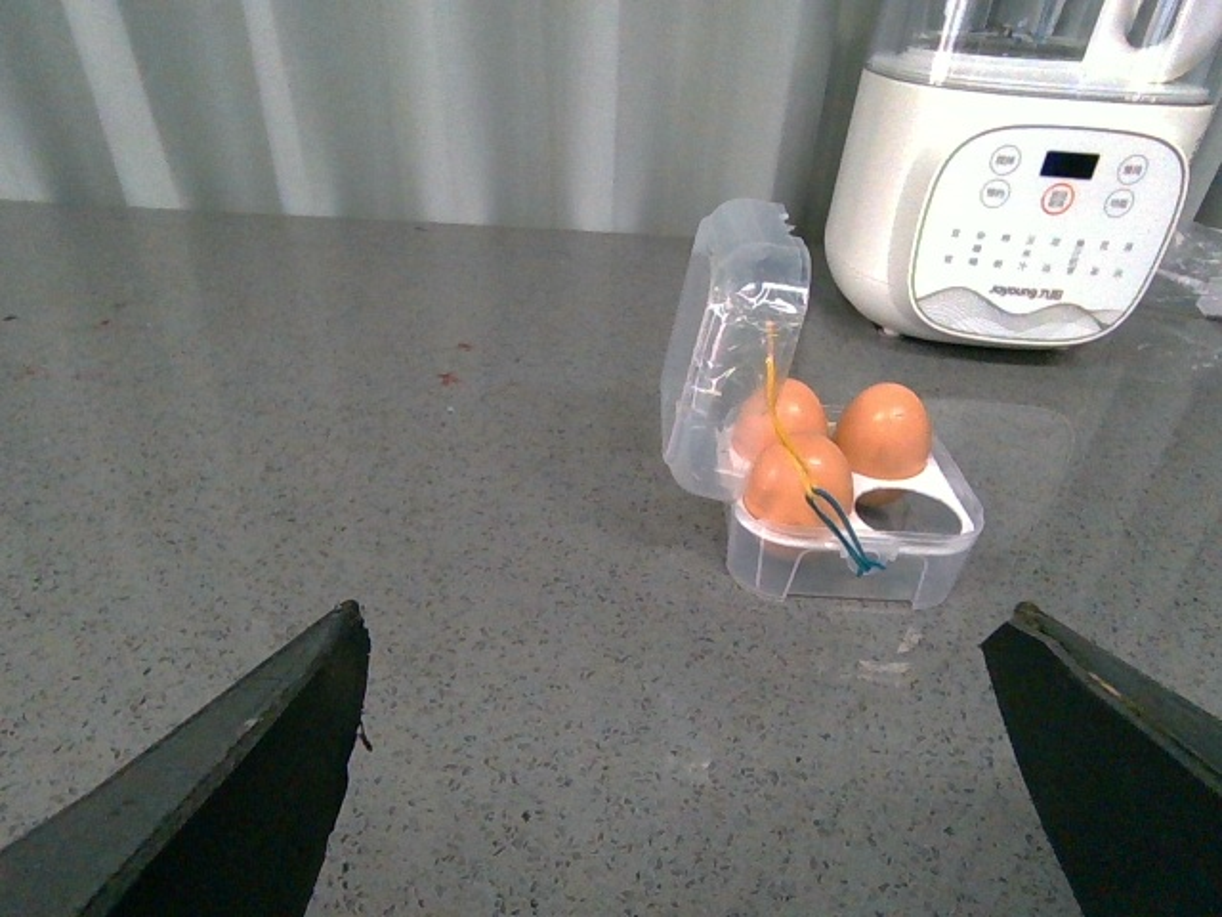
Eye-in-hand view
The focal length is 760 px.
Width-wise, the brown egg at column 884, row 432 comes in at 4 centimetres.
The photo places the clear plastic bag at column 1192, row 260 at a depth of 66 centimetres.
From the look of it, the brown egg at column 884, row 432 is 33 centimetres from the camera.
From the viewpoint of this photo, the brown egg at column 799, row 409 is 33 centimetres away.
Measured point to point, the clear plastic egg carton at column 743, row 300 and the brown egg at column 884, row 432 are 12 centimetres apart.
